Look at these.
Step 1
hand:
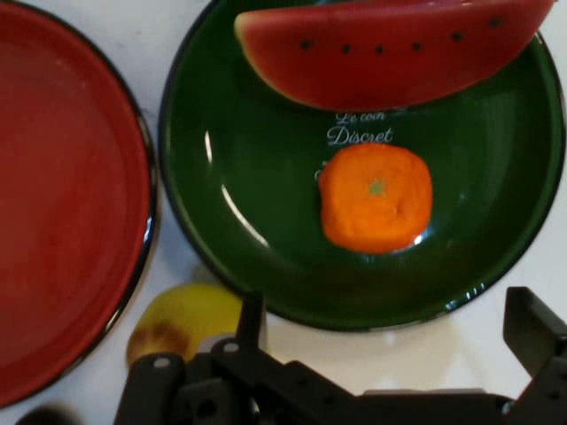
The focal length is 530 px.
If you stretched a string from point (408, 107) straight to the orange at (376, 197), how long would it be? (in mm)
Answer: 82
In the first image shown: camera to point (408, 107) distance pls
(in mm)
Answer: 327
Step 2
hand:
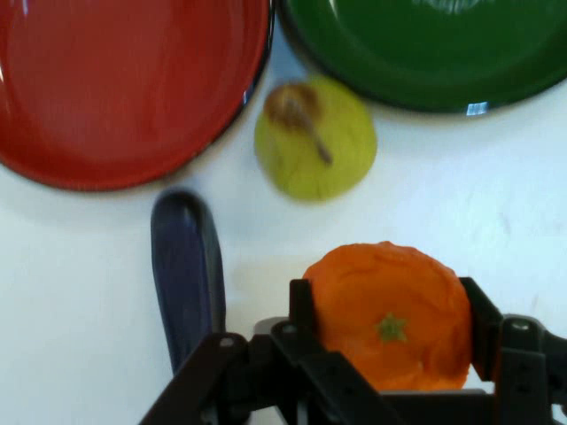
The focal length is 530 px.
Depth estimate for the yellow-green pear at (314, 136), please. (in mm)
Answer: 288
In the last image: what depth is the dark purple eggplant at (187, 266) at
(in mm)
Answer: 340
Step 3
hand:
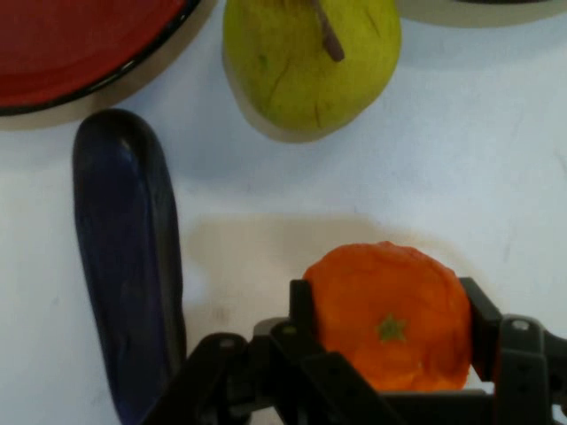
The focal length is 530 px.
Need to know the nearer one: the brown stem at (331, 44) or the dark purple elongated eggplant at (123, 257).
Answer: brown stem
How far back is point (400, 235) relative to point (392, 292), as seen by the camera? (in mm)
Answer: 112
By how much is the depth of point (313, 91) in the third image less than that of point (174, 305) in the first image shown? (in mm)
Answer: 57
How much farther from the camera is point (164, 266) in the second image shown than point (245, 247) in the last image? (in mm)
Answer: 67
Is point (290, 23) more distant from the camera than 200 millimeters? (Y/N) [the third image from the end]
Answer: Y.
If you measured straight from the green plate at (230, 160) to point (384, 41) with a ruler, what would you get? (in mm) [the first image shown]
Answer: 117
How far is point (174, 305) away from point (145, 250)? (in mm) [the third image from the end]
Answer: 52
